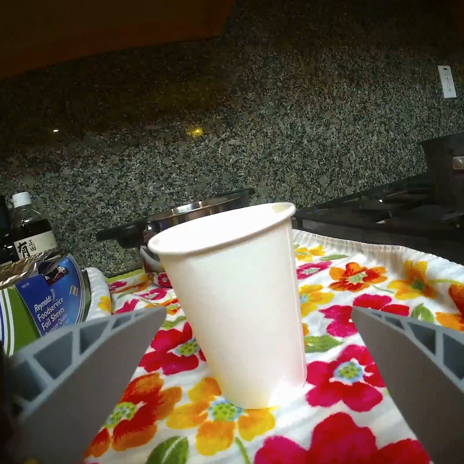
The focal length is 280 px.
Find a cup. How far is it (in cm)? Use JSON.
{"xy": [230, 268], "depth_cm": 12.9}
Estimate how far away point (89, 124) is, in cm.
53.6
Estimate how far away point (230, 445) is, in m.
0.138
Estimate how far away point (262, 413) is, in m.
0.155
